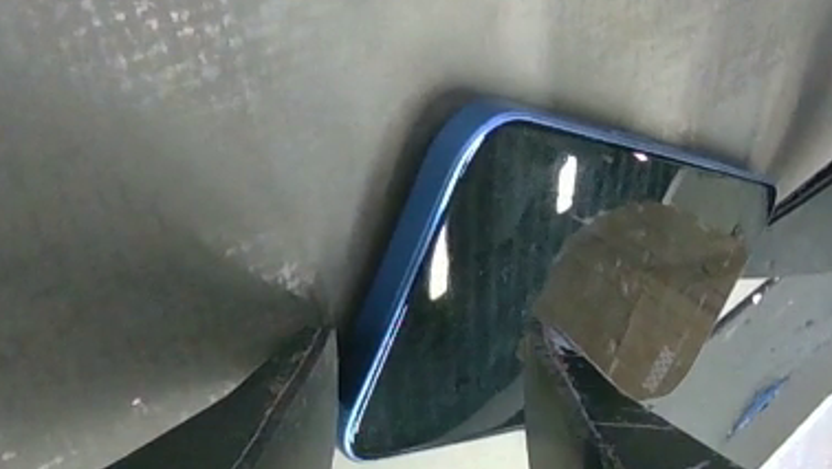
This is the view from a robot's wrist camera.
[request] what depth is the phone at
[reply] 15.5 cm
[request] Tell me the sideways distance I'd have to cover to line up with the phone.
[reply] 1.6 cm right
